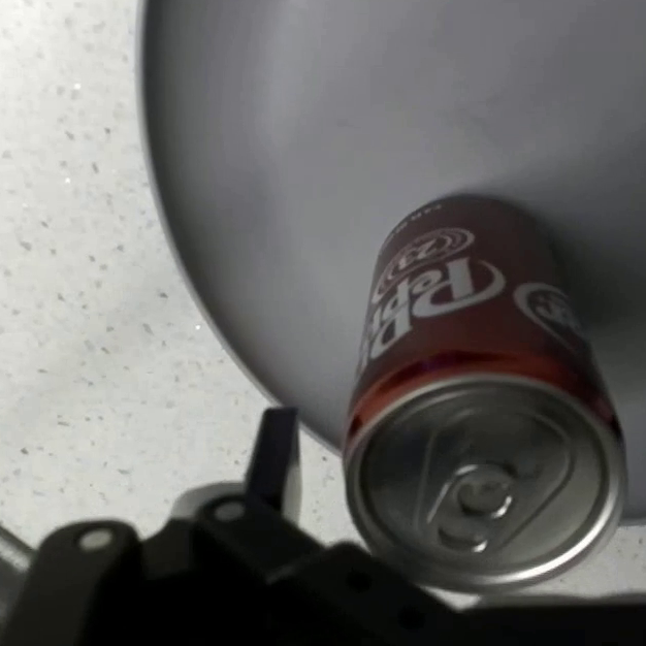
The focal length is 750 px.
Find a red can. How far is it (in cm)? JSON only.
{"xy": [473, 305], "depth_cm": 15.3}
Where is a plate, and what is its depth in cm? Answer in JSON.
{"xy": [303, 109], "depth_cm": 21.6}
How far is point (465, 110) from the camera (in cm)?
21.5
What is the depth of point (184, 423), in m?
0.27
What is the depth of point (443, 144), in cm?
21.9
